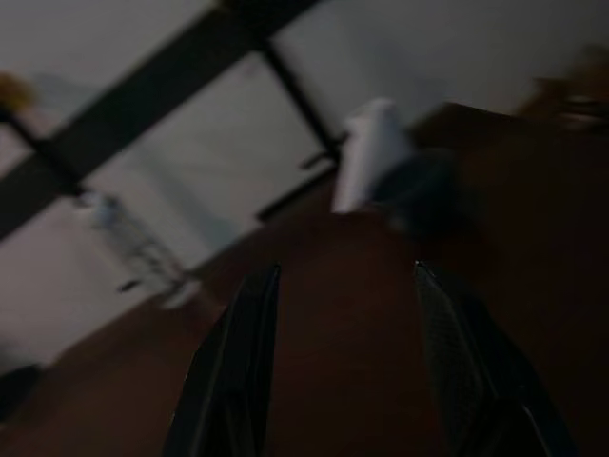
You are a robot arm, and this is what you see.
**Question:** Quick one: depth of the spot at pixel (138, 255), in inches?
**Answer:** 24.6 inches

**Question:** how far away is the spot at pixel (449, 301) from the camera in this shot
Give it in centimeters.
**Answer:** 8.5 centimeters

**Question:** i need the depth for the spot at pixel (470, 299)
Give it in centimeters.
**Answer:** 8.6 centimeters

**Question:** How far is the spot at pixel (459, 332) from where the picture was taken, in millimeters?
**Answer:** 78 millimeters

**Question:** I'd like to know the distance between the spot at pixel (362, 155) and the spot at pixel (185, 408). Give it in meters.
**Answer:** 0.500 meters

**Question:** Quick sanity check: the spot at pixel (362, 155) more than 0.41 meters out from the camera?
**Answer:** yes

